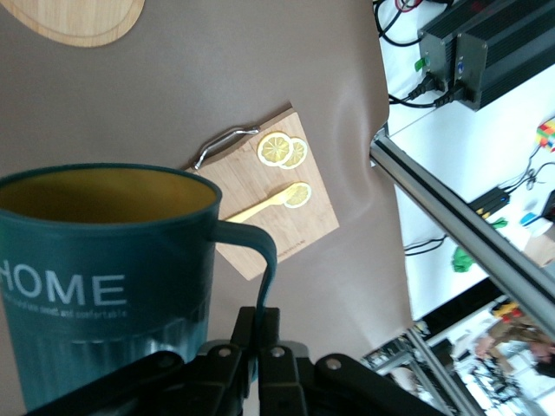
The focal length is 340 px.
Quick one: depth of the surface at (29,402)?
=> 13.3 centimeters
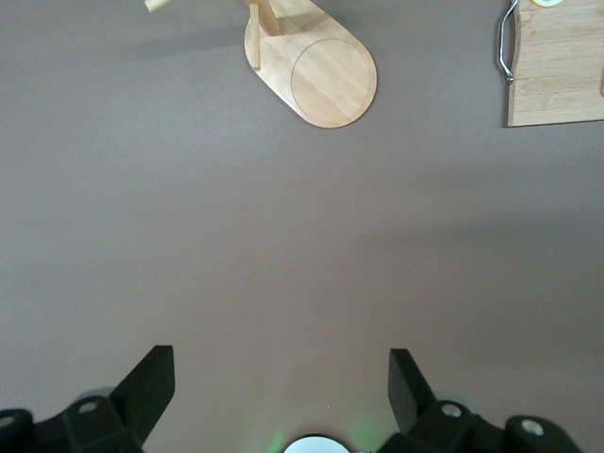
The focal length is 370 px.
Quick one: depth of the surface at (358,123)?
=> 56.8 centimeters
